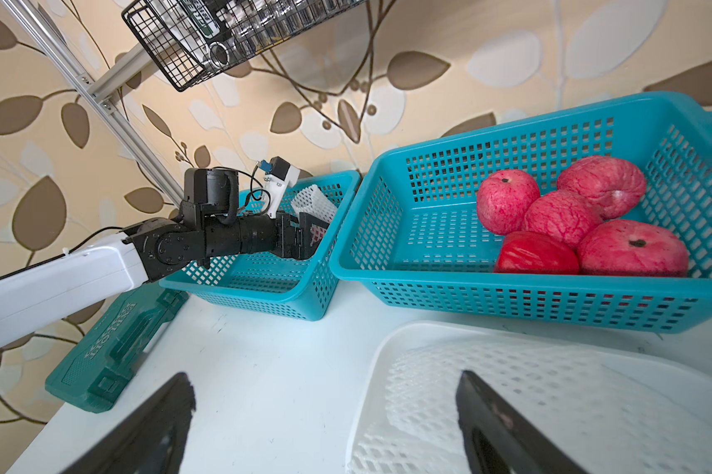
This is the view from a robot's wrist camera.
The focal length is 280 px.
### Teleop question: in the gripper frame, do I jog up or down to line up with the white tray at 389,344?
down

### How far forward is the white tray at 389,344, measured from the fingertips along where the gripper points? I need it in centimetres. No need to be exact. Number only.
15

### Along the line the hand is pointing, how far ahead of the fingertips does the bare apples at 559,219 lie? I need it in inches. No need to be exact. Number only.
8

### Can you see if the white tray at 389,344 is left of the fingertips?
No.

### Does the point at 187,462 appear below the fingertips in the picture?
Yes.

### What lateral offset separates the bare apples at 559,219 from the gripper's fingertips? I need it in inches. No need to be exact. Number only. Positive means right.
10

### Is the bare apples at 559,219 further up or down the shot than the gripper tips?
Up.

